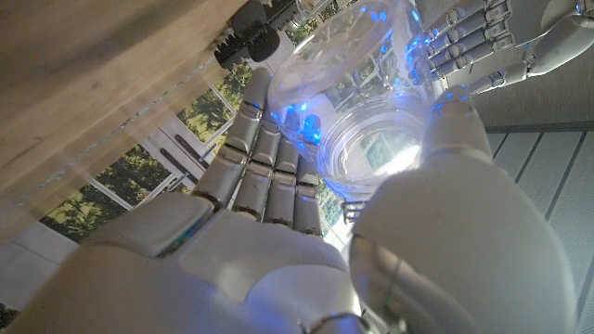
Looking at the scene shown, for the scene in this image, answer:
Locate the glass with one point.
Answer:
[366,139]

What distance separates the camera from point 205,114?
54.2 cm

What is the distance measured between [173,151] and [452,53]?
1.949ft

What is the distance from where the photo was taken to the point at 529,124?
168.3 cm

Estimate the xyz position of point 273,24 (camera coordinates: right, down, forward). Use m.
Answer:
(-0.030, -0.152, 0.228)

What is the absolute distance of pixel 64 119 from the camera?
0.150 metres

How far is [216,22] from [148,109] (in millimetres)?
166

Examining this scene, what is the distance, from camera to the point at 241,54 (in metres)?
0.239

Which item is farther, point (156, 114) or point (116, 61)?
point (156, 114)

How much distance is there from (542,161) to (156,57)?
2.263 meters

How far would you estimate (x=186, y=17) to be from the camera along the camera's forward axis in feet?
0.484

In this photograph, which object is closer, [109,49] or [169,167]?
[109,49]

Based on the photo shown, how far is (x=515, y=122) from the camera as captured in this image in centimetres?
172.9

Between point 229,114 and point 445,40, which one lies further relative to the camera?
point 229,114

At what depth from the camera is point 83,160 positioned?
0.911ft

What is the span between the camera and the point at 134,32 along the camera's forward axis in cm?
12.2

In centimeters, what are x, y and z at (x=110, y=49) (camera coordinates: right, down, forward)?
(-10.9, -6.7, 12.0)

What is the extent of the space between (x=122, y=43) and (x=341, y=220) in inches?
29.51
